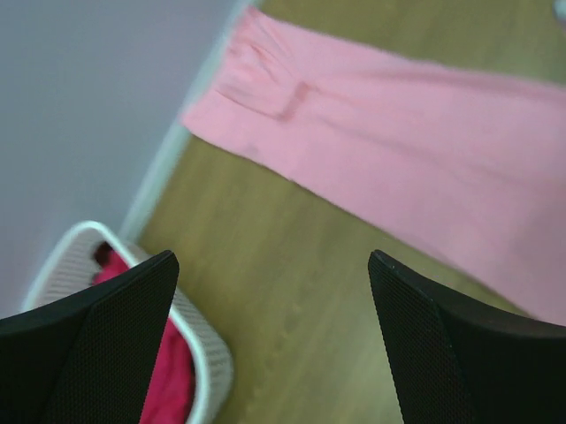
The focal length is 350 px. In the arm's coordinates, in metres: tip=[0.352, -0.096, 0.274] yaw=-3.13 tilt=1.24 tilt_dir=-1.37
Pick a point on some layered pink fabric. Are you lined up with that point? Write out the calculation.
Layered pink fabric: pixel (447, 156)
Going straight down, the gripper lands at: (397, 293)
Error right in the picture: about 0.067 m
Error up in the picture: about 0.140 m
Picture right, in the arm's axes = (cos(yaw), sin(yaw)) = (cos(-3.13), sin(-3.13)) = (-1.000, -0.012)
Picture up, in the arm's axes = (-sin(yaw), cos(yaw)) = (0.012, -1.000)
Move = error right * picture right + error up * picture up = 0.067 * (-1.000, -0.012) + 0.140 * (0.012, -1.000) = (-0.065, -0.141) m
New position = tip + move = (0.352, -0.096) + (-0.065, -0.141) = (0.287, -0.237) m
Distance to move = sqrt((-0.065)^2 + (-0.141)^2) = 0.155 m
Lined up (within 0.02 m)? 0.155 >= 0.02, so no
